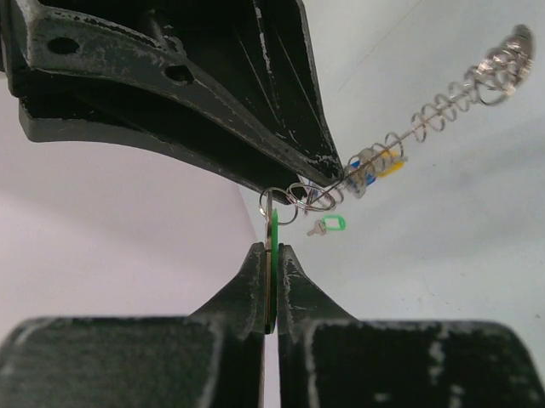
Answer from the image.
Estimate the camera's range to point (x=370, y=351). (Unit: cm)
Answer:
It's about 3.2 cm away.
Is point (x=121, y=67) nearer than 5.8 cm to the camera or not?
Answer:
no
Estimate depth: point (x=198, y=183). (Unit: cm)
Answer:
77.7 cm or so.
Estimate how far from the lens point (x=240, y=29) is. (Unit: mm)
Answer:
The depth is 143 mm.
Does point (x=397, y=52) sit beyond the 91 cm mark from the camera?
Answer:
no
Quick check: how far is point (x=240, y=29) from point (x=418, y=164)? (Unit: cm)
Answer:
Approximately 33.1 cm.
